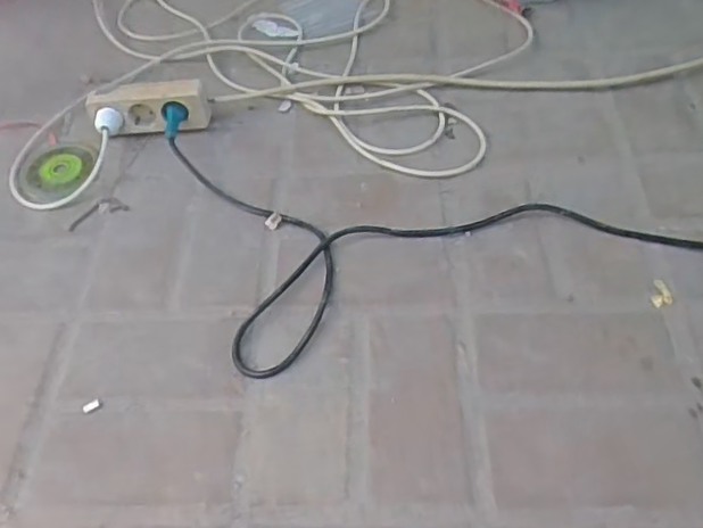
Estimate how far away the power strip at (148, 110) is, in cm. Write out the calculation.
Endpoints: (87, 111), (209, 103)
Real size ≈ 16.3 cm
Apparent size = √((209 − 87)² + (111 − 103)²) = 122 px
Focal length ≈ 650 px
Depth = focal length × real size / apparent size = 650 × 16.3 / 122 = 86.8 cm
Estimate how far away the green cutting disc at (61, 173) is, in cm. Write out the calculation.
Endpoints: (16, 182), (93, 167)
Real size ≈ 10.3 cm
Apparent size = √((93 − 16)² + (182 − 167)²) = 78 px
Depth = focal length × real size / apparent size = 650 × 10.3 / 78 = 85.8 cm
